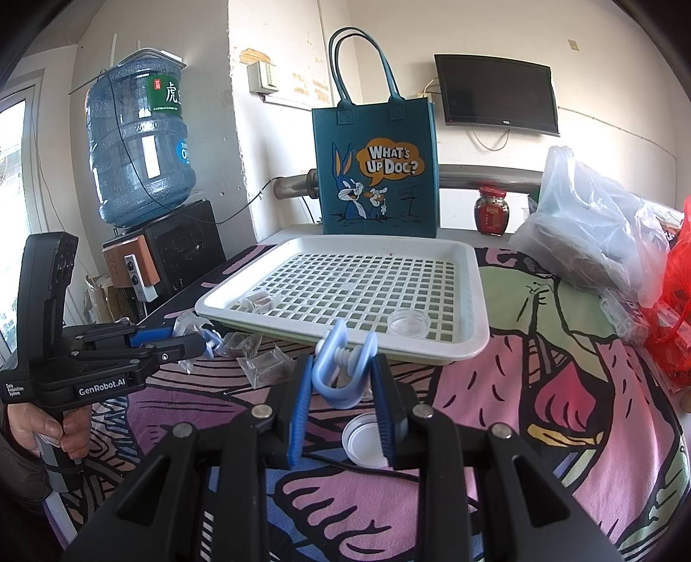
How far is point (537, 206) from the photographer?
40.6 cm

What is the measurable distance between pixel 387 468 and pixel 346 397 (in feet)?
0.247

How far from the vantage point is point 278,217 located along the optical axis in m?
0.702

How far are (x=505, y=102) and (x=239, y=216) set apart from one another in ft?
4.999

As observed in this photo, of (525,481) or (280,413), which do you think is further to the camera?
(280,413)

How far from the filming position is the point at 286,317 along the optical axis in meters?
0.288

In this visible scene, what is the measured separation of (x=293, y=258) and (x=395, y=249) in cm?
17.2

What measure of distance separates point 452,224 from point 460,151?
1.537ft

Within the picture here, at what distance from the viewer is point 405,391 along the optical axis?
0.300ft

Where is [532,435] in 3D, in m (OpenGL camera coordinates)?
(0.134, -0.101, -0.130)

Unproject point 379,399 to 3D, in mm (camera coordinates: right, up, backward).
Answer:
(14, -40, -92)

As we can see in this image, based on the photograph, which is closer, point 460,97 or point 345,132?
point 345,132

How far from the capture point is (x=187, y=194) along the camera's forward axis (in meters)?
0.513

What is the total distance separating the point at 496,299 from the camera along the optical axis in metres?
0.286

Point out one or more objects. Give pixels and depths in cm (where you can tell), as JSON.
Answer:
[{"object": "black TV", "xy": [496, 95], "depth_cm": 99.6}, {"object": "small red jar", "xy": [491, 214], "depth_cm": 47.7}, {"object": "big blue water bottle", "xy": [137, 147]}, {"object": "clear plastic bag", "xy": [596, 242]}, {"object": "blue bag", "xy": [375, 170], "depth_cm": 50.7}]

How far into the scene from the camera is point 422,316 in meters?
0.252

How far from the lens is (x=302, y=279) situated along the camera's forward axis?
369 mm
